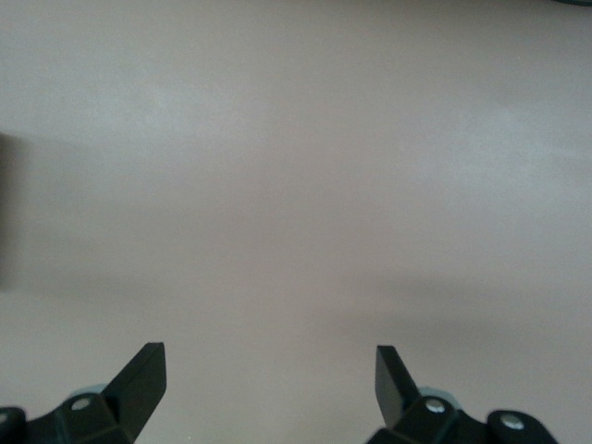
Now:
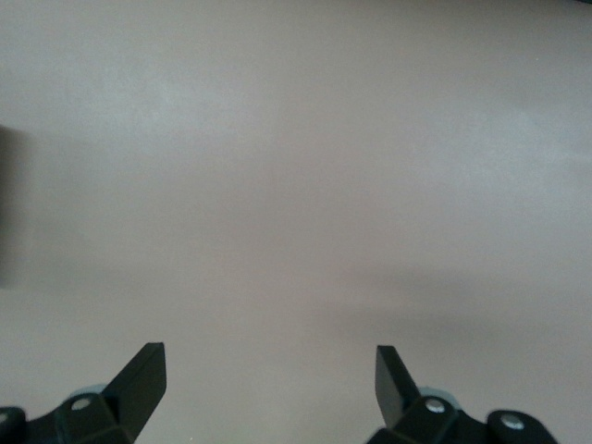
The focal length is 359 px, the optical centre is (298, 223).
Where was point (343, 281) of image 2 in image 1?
[335, 278]
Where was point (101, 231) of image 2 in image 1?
[97, 233]
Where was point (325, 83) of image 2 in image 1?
[313, 85]
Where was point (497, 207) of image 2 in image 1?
[484, 202]
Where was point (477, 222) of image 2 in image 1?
[465, 217]
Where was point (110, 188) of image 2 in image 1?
[105, 191]
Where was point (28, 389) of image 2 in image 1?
[27, 391]
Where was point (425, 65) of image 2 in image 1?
[411, 65]
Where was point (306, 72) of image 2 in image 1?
[295, 74]
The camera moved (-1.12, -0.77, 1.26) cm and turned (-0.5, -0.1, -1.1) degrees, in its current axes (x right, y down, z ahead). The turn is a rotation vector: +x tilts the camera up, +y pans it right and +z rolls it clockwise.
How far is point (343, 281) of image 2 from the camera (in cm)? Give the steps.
Same point in image 1: (335, 278)
Lens distortion: small
With the camera's turn undone = (335, 278) rotated by (0.5, 0.1, 1.1) degrees = (335, 276)
Parallax in x = 335 - 343 = -8 px, too small to triangulate
Estimated depth ≈ 57.2 cm
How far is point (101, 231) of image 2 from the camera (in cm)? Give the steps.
Same point in image 1: (97, 233)
Lens distortion: small
With the camera's turn undone = (97, 233) rotated by (0.5, 0.1, 1.1) degrees = (98, 226)
Parallax in y = 226 - 231 = -5 px, too small to triangulate
Estimated depth ≈ 56.2 cm
